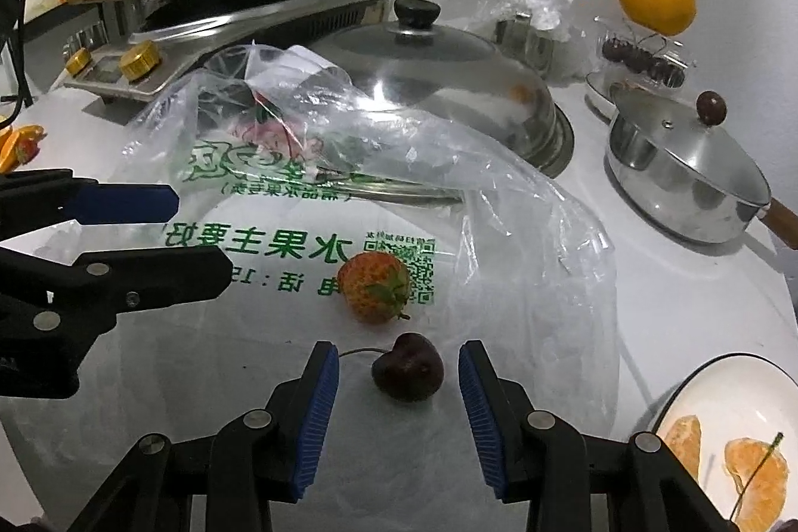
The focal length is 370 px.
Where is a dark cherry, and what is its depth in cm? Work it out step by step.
Pixel: (408, 373)
Endpoints: (387, 394), (434, 347)
Size in the image = √((434 − 387)² + (394 − 347)²) = 66 px
Physical size ≈ 2.6 cm
Depth = focal length × physical size / size in the image = 370 × 2.6 / 66 = 14.6 cm
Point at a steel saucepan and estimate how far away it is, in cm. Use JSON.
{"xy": [683, 171], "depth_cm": 19.0}
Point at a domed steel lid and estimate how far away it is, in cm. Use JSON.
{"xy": [444, 71], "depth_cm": 26.0}
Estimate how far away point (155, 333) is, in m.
0.16
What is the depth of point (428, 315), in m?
0.18
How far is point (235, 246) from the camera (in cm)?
20.4
